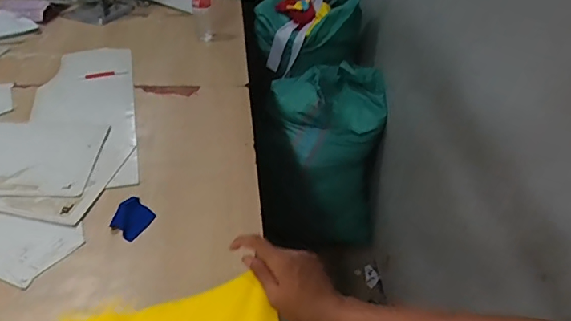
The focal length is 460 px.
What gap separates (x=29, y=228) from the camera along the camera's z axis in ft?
2.92

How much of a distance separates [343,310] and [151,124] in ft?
2.70

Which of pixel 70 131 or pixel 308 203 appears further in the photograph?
pixel 308 203

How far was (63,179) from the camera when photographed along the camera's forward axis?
998mm

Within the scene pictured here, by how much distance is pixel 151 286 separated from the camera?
83.3cm

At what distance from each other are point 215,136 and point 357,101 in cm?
78.3

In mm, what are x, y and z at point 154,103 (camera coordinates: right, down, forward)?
(-364, -159, 1276)

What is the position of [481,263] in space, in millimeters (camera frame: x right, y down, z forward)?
(490, 258, 1149)

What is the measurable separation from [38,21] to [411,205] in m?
1.53

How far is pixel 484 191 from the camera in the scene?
112.9 cm

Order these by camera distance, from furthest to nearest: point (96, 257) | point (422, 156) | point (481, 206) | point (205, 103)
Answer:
point (422, 156) → point (205, 103) → point (481, 206) → point (96, 257)

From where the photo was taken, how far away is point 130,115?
1.25 m

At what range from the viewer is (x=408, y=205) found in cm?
183.8

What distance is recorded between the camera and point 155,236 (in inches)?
36.24

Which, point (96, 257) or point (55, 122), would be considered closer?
point (96, 257)

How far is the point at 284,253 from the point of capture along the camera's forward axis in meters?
0.59

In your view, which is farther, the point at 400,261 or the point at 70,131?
the point at 400,261

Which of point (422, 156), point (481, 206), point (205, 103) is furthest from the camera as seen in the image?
point (422, 156)

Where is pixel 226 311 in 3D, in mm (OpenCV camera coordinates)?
(-74, 189, 574)

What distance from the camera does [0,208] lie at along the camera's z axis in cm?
92.4

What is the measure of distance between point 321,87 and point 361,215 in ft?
1.83

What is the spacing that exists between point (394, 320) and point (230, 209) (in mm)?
554

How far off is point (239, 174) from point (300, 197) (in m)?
0.77
